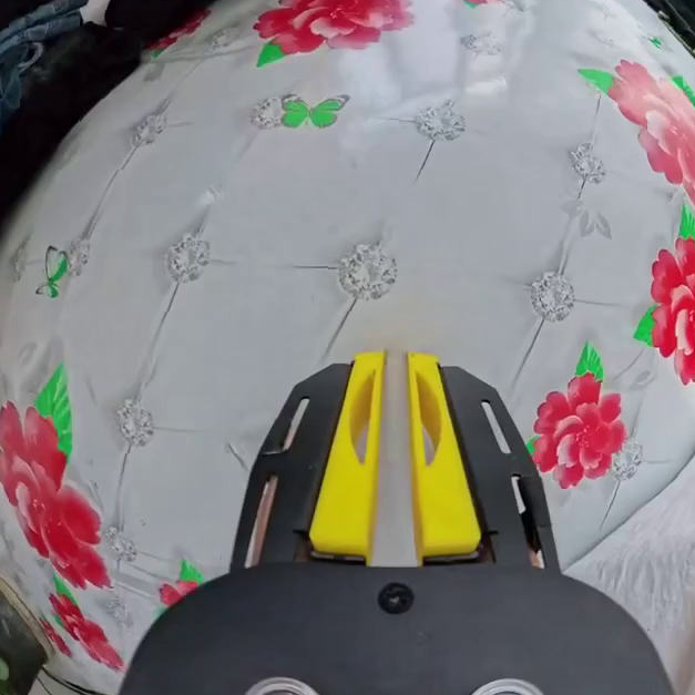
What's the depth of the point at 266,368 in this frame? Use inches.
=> 8.0
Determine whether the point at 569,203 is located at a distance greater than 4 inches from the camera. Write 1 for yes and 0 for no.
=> 1
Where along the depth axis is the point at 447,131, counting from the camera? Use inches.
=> 7.7
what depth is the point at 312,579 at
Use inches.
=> 1.9
